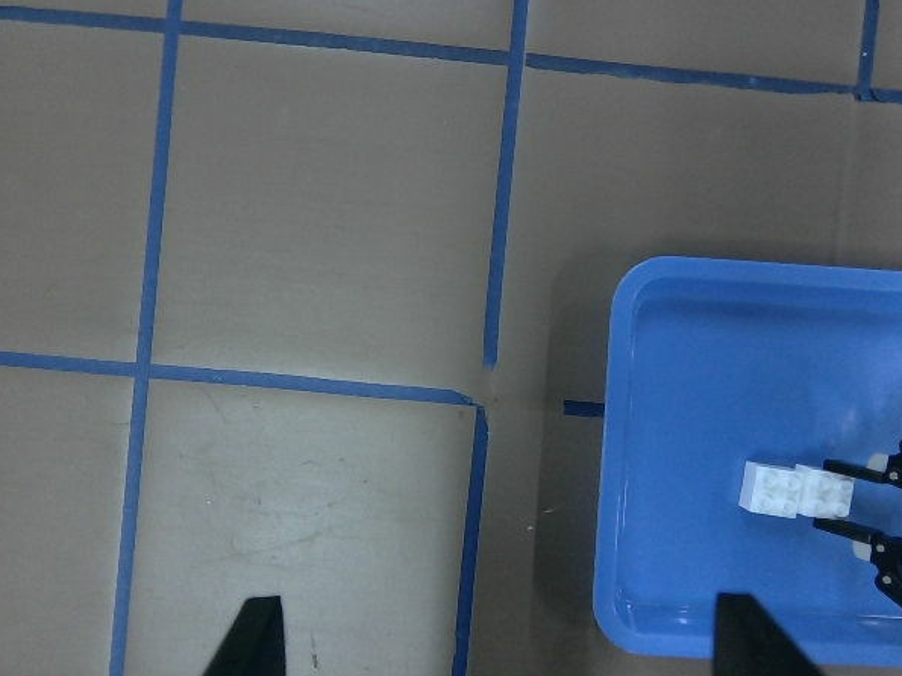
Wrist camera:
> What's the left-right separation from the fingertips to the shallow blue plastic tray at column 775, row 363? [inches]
Around 8.5 inches right.
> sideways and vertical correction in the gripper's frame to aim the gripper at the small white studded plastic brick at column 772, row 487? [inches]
It's 8.1 inches right and 2.8 inches down.
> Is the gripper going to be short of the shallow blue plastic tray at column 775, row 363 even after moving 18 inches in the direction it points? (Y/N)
N
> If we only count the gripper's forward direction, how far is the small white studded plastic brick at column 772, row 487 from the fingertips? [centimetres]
31.4 centimetres.
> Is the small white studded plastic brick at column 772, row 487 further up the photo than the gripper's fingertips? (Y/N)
Y.
